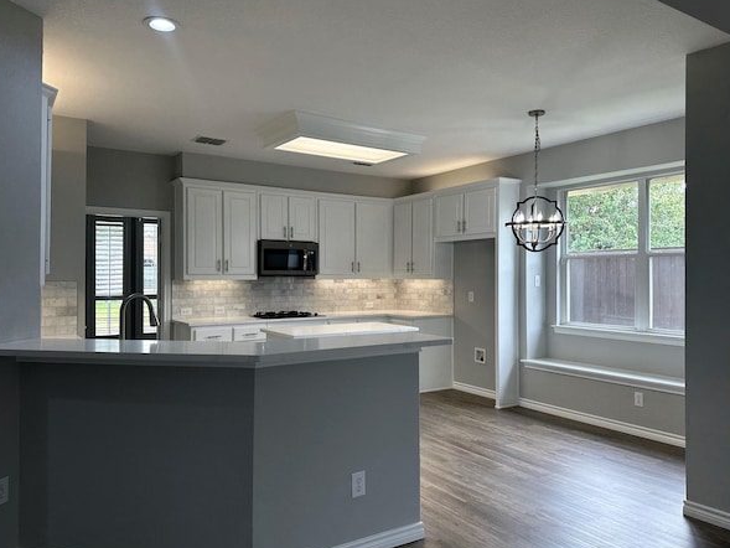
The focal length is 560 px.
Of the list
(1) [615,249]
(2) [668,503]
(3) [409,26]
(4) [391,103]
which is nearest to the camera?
(3) [409,26]

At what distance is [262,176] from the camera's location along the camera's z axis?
623cm

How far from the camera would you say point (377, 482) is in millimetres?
2792

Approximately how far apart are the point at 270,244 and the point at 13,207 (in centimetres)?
360

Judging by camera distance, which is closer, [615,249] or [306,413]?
[306,413]

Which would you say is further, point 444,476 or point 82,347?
point 444,476

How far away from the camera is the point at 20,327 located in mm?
2598

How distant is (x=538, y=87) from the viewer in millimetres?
3763

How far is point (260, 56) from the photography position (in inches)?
126

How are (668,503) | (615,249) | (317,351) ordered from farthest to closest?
(615,249) → (668,503) → (317,351)

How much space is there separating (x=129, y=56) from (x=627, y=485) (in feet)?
13.4

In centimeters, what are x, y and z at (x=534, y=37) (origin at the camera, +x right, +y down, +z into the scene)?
(91, -126, 296)

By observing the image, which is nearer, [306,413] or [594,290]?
[306,413]

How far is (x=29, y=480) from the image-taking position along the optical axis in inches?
101

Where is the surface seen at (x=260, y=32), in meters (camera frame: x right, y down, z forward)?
(-0.54, -1.26, 2.88)

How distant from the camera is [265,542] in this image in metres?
2.45

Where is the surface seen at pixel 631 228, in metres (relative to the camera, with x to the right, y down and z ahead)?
(2.49, -0.42, 5.20)

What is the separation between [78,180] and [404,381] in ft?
10.0

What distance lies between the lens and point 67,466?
253 cm

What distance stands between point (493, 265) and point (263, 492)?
4.37 m

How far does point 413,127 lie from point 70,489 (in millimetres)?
3634

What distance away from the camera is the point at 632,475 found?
3.83m

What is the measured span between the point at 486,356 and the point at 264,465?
169 inches
